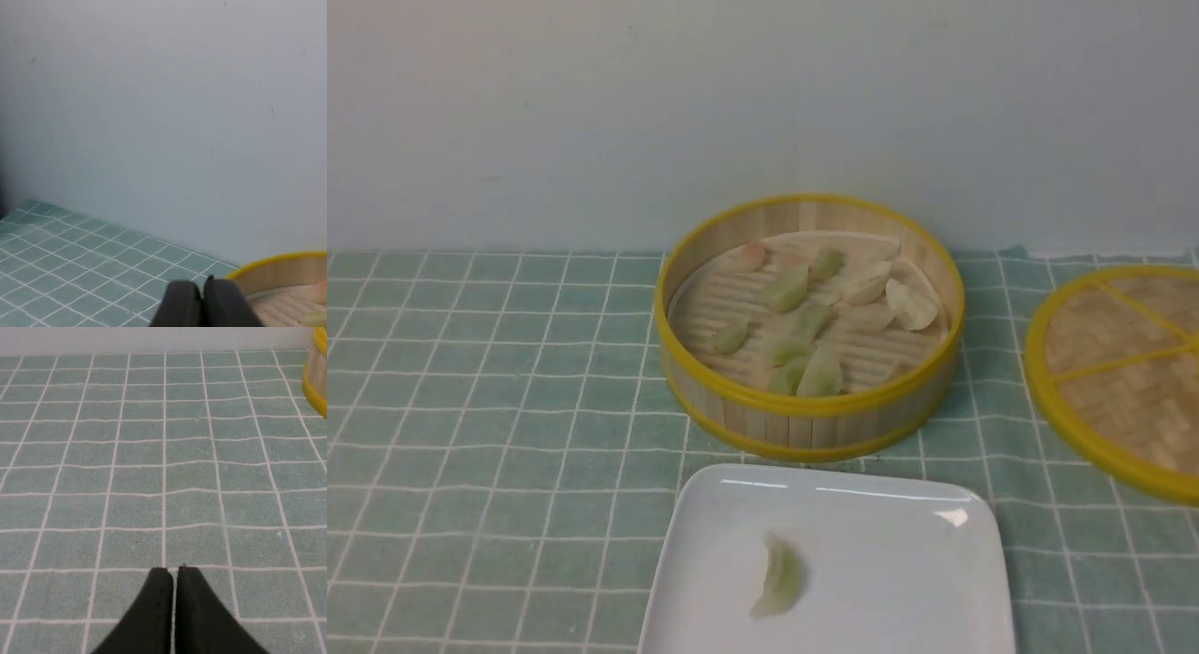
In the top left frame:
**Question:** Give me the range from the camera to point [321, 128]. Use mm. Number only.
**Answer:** 622

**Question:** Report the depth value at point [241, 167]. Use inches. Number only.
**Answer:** 27.9

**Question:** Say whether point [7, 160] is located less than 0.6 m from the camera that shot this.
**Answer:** nope

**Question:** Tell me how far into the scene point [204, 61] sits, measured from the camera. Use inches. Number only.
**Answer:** 27.2

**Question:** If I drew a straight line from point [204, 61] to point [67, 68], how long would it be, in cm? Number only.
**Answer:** 25.1

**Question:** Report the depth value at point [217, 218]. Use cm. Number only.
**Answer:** 76.3

